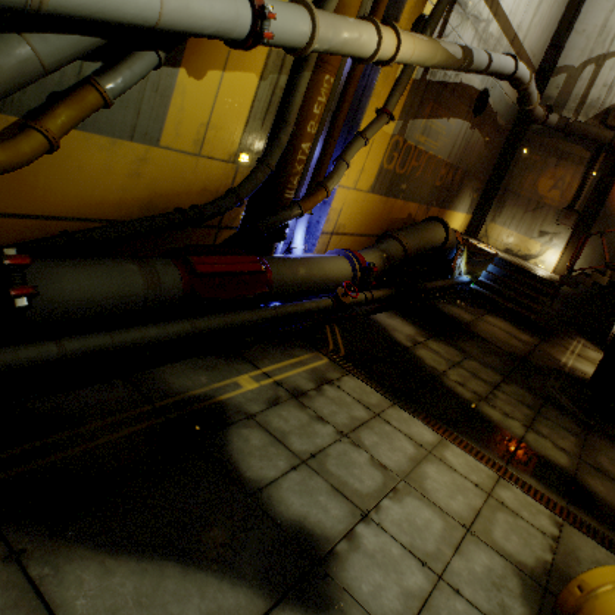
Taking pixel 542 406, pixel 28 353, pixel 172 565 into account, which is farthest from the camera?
pixel 542 406

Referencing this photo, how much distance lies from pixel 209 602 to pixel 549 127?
1624 cm

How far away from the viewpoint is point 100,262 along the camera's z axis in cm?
526

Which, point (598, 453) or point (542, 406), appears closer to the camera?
point (598, 453)

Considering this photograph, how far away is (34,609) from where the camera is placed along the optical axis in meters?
2.91

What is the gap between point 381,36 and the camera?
621 cm

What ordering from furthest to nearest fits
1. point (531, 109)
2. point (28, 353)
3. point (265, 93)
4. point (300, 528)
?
point (531, 109)
point (265, 93)
point (28, 353)
point (300, 528)

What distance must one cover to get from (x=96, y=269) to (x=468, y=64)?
7.74 metres

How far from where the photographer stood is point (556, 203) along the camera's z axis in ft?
50.4

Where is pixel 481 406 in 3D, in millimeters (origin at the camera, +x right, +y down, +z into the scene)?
(2656, 1465, 7048)

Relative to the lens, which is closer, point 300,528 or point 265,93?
point 300,528

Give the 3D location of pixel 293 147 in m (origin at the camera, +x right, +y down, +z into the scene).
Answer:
(-0.20, -2.68, 7.66)

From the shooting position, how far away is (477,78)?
39.0 feet

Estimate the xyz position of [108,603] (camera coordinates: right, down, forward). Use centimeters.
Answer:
(-113, 169, 305)

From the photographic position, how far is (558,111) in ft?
49.1

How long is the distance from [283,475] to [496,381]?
5.14 m

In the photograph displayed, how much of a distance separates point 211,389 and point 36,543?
7.21 ft

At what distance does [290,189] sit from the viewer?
8.02 metres

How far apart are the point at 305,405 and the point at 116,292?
2.40 m

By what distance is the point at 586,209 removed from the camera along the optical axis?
14.7m

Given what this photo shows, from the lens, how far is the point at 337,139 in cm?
878

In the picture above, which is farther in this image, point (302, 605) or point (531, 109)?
point (531, 109)

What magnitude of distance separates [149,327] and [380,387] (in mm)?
3074
